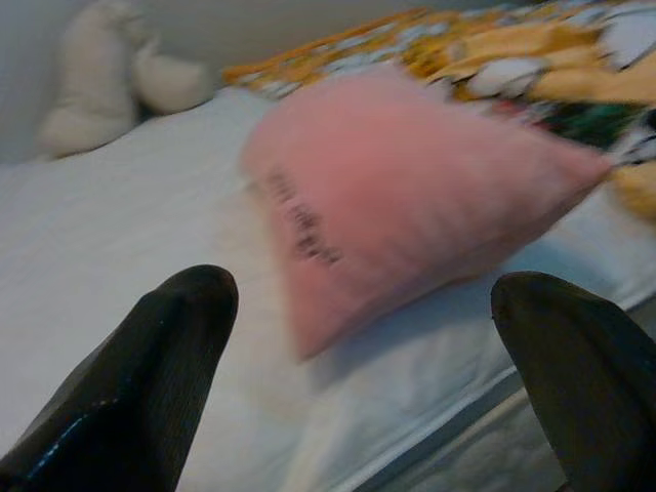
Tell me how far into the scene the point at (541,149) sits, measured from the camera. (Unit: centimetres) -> 31.8 centimetres
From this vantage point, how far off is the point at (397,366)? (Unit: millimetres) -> 343 millimetres
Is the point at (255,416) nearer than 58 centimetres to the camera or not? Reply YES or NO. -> YES
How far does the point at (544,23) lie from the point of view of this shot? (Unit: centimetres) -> 70.6 centimetres
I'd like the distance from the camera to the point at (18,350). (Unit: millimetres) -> 450 millimetres
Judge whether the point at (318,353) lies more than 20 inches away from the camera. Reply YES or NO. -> NO
